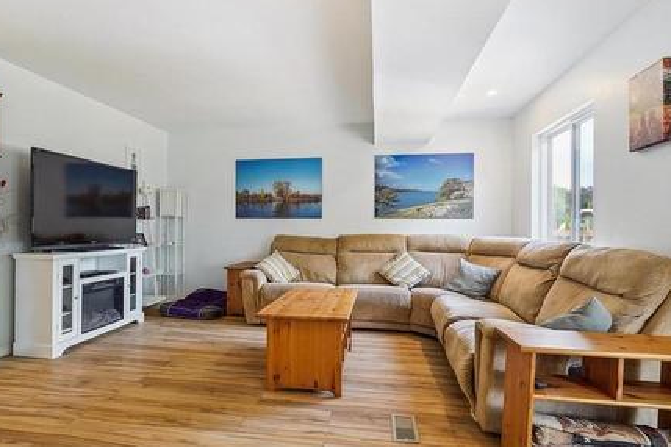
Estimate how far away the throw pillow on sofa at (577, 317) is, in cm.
177.0
